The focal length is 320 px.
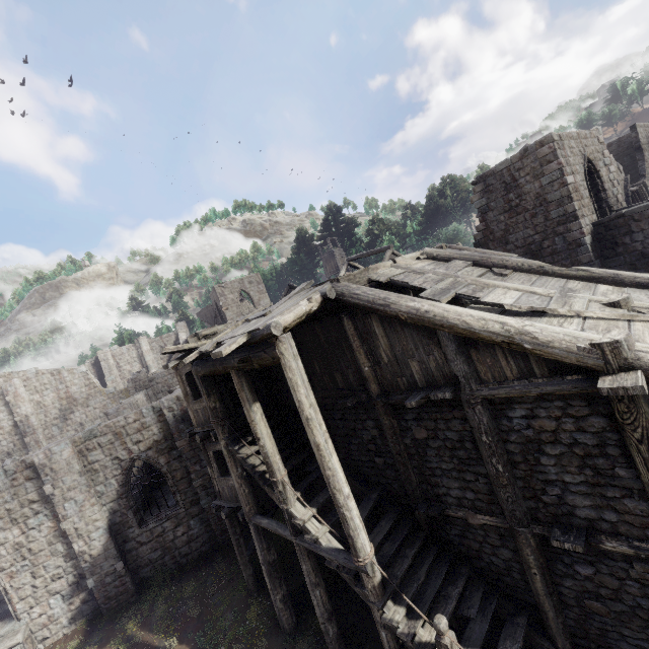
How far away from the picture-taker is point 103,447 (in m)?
14.3

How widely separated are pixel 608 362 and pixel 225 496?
38.4 ft

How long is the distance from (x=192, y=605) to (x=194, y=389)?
29.6ft

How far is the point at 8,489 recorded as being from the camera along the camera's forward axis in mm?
13102

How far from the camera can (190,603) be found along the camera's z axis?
1295 centimetres

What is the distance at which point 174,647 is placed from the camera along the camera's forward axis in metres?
11.4

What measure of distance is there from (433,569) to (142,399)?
2692cm

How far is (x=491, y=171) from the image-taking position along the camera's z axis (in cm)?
1745

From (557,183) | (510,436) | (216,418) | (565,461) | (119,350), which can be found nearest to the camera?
(565,461)

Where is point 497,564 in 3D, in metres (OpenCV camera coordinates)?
(3.86, 5.36, 7.25)

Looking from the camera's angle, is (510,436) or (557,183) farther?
(557,183)

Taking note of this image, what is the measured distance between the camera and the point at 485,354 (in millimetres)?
6289

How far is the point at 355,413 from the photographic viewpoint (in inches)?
357

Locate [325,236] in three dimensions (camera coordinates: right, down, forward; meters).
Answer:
(0.10, -17.64, 65.25)

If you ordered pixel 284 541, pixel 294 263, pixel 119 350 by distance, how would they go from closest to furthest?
pixel 284 541 < pixel 119 350 < pixel 294 263

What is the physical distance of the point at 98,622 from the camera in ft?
43.9

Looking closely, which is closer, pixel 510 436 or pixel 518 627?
pixel 510 436

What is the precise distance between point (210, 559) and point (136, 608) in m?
3.11

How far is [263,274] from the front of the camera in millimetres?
74500

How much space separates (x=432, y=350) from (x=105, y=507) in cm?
1570

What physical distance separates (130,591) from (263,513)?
9049mm

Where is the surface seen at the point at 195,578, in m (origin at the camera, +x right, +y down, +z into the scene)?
(-5.59, 10.99, 14.04)
